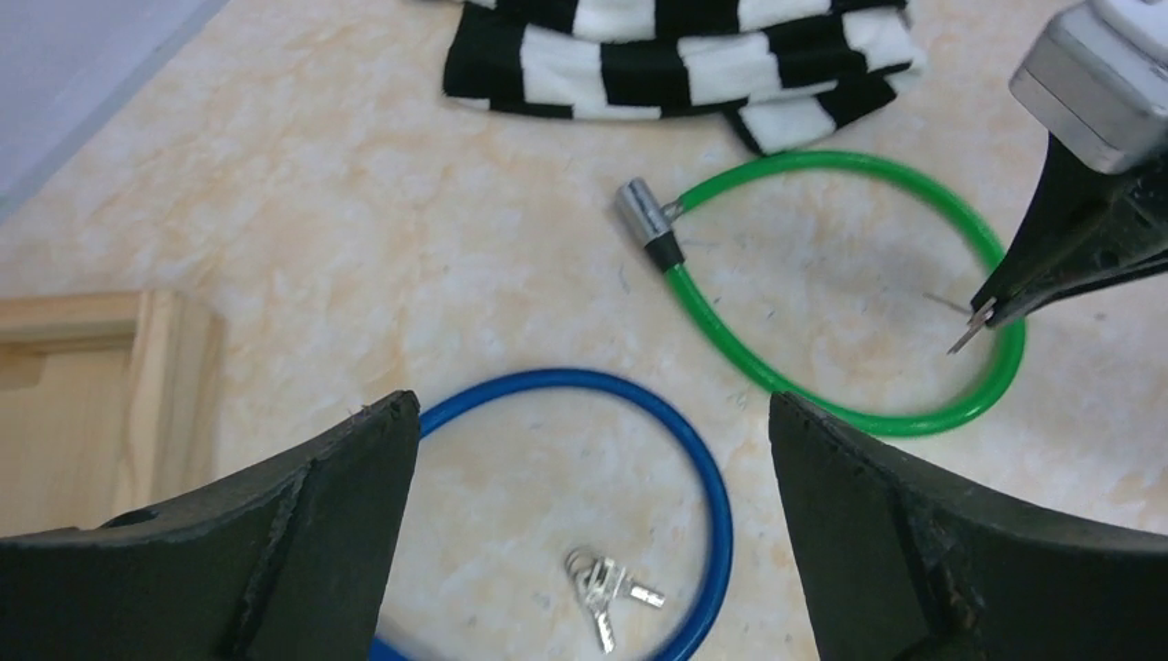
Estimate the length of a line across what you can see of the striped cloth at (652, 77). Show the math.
True size ≈ 31.8 cm
Endpoints: (444, 77), (916, 77)
Apparent size = 916 - 444 = 472 px
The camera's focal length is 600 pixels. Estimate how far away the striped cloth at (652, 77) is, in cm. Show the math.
Distance from the camera = focal length · true size / apparent size = 600 · 31.8 / 472 = 40.4 cm
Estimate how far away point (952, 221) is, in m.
0.393
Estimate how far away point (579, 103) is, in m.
0.388
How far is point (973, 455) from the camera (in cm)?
34.6
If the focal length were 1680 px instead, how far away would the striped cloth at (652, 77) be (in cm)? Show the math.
Distance from the camera = focal length · true size / apparent size = 1680 · 31.8 / 472 = 113.2 cm
